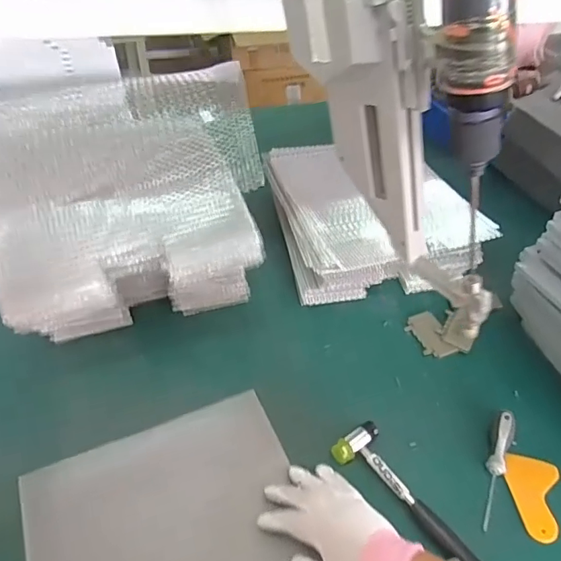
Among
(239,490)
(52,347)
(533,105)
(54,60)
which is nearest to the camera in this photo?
(239,490)

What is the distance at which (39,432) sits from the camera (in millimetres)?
665

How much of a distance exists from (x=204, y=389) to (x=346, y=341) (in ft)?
0.712

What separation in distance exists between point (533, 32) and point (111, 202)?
155.6 cm

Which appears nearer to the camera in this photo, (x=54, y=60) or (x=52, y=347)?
(x=52, y=347)

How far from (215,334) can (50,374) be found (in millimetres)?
217

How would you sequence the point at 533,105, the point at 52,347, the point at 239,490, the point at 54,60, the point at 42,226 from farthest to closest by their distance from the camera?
the point at 533,105, the point at 54,60, the point at 52,347, the point at 42,226, the point at 239,490

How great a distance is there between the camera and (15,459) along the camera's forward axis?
64.0cm

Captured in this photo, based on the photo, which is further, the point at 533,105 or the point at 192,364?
the point at 533,105

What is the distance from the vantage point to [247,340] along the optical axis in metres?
0.773

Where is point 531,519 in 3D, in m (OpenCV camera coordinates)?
(0.286, 0.273, 0.528)

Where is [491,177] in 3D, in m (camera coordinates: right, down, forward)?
(0.491, -0.237, 1.109)

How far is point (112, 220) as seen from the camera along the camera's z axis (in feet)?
2.070

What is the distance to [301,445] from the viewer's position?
0.723 metres

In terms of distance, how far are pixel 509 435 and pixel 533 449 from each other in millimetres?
71

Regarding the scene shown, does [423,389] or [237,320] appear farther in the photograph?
[237,320]

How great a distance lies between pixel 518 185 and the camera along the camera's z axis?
1.019 m

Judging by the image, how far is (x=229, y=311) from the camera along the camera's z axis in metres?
0.792

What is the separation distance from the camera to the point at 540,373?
0.681 meters

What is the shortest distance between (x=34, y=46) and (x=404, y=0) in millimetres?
746

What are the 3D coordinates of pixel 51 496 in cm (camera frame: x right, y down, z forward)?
(-23.3, 22.7, 55.9)

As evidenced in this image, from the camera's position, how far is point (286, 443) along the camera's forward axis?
728mm

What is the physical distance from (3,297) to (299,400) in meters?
0.388
